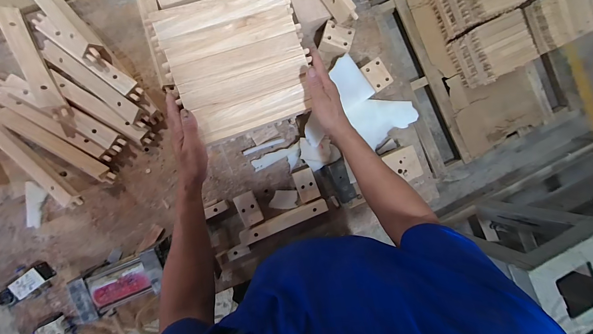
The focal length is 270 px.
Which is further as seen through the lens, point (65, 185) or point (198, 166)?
point (65, 185)

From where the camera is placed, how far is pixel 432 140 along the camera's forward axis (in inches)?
56.99

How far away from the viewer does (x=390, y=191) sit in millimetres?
457

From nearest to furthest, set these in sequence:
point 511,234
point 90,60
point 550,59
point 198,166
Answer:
point 198,166
point 90,60
point 511,234
point 550,59

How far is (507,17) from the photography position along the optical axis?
1324mm

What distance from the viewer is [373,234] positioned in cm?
69.4

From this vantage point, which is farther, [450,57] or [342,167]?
[450,57]

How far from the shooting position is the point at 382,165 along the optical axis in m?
0.484

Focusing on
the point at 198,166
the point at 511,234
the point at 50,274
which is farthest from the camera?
the point at 511,234

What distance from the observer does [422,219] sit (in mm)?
436

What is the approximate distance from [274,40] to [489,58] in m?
1.283

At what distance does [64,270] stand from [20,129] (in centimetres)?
34.4

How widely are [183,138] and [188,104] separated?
7.5cm

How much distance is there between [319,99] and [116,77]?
0.451 meters

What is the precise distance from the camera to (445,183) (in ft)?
5.172

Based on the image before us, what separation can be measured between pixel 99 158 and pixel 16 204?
23.1 cm

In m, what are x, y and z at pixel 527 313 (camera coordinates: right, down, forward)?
(0.203, 0.128, 0.233)

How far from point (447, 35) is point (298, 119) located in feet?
4.201

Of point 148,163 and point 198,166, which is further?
point 148,163

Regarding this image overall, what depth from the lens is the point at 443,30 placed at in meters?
1.450

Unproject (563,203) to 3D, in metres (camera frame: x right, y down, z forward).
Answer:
(1.212, 0.167, 1.206)

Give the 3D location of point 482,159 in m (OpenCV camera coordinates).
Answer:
(1.102, -0.046, 1.572)

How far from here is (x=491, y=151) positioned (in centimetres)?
154.5
